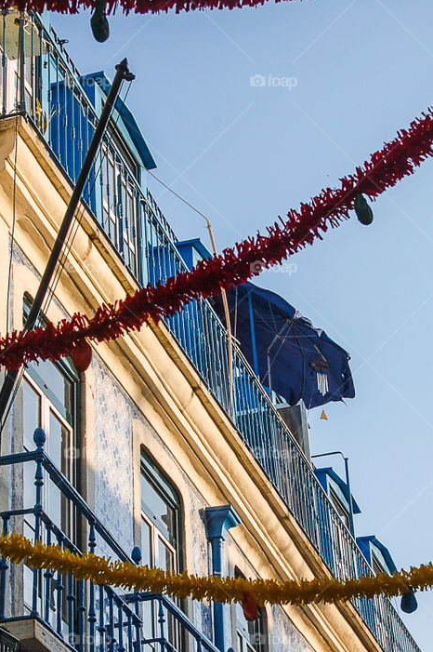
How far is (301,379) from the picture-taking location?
58.8ft

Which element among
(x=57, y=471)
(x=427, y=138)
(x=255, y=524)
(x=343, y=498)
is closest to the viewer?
(x=427, y=138)

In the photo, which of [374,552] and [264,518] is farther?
[374,552]

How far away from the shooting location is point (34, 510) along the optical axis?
8538 millimetres

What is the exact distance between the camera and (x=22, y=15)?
10.3m

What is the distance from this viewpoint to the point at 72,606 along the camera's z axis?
9495mm

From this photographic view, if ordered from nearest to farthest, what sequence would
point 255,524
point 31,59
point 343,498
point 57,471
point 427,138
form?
point 427,138
point 57,471
point 31,59
point 255,524
point 343,498

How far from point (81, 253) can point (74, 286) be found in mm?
233

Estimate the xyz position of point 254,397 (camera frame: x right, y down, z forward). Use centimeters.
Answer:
(33, 63, 1469)

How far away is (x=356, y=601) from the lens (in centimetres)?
1714

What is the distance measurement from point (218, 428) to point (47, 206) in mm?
3198

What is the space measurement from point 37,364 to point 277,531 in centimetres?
485

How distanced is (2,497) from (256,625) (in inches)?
216

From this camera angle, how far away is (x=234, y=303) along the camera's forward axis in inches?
657

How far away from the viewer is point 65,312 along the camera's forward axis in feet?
34.5

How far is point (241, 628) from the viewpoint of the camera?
13.5 meters

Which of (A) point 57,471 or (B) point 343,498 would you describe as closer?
(A) point 57,471

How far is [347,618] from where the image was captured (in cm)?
1612

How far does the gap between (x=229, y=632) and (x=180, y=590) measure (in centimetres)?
675

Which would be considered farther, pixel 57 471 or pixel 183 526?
pixel 183 526

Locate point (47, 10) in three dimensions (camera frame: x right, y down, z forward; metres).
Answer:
(-0.47, -0.88, 4.67)

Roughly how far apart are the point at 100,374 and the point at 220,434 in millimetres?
2191

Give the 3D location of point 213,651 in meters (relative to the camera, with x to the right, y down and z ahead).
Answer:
(-0.02, 2.17, 10.99)
